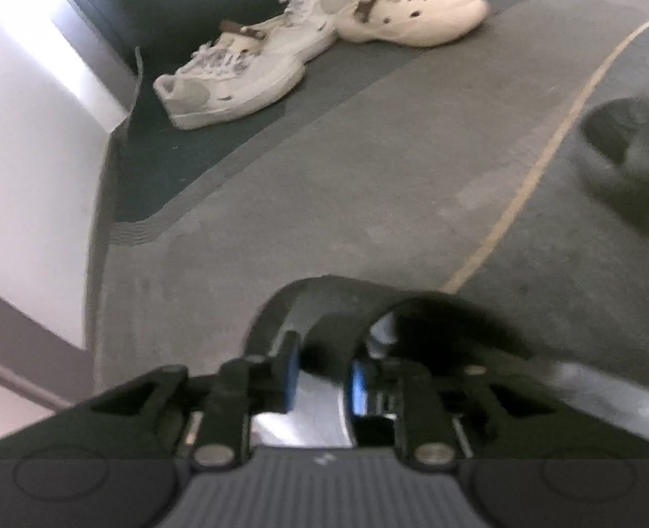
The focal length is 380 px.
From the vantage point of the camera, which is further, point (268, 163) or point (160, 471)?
point (268, 163)

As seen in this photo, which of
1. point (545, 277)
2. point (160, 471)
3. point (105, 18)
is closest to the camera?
point (160, 471)

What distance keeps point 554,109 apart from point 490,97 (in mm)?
69

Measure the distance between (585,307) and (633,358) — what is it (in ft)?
0.150

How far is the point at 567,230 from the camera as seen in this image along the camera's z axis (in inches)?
8.58

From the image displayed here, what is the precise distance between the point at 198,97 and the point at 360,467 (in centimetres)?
58.4

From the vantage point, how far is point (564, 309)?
0.193m

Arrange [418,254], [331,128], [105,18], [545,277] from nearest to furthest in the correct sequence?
1. [545,277]
2. [418,254]
3. [331,128]
4. [105,18]

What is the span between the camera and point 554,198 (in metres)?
0.235

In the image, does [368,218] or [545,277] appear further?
[368,218]

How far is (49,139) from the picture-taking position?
43.6cm

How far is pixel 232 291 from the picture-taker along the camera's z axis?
0.323 metres

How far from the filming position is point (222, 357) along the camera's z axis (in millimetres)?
286

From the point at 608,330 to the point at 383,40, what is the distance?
0.487 m

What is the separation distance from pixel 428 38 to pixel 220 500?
1.644 ft

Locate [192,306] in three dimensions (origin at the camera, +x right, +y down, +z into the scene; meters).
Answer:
(-0.122, 0.039, 0.334)

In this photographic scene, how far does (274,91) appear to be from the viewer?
488 millimetres

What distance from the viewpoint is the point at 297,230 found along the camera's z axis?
1.086 feet

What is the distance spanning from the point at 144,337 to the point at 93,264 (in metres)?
0.118

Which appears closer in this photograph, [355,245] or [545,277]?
[545,277]

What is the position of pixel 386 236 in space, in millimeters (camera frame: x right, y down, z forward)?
(47, -21, 285)

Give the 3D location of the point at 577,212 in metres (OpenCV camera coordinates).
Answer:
(0.177, -0.036, 0.220)

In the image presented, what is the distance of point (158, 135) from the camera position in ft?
2.175
